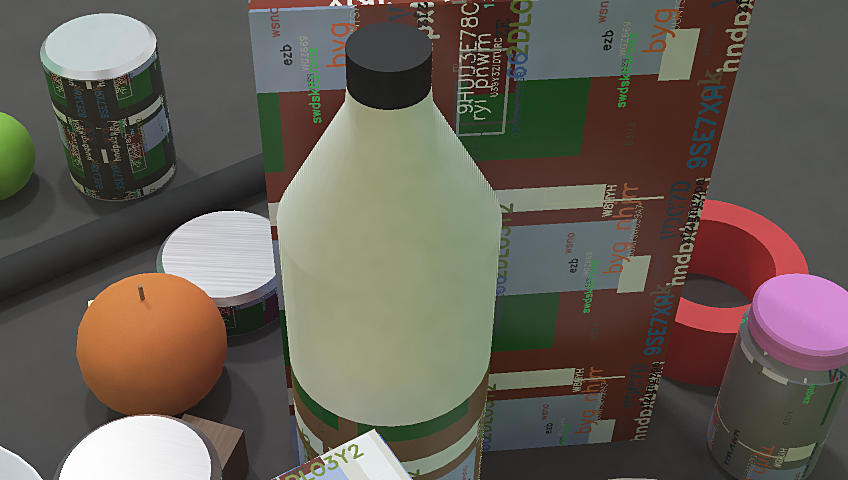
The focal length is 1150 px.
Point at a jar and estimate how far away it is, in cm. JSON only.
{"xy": [782, 380], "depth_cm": 57.0}
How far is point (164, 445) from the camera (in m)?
0.52
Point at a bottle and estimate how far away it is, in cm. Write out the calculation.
Position in the image: (391, 269)
Edge pixels: (278, 240), (498, 259)
Size in pixels = √((498 - 278)² + (259 - 240)²) = 221 px
Actual size ≈ 8.4 cm
Depth = focal length · actual size / size in pixels = 1150 · 8.4 / 221 = 43.7 cm
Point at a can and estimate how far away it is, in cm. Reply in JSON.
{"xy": [227, 266], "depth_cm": 70.4}
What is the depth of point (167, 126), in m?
0.79
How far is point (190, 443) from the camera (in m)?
0.52
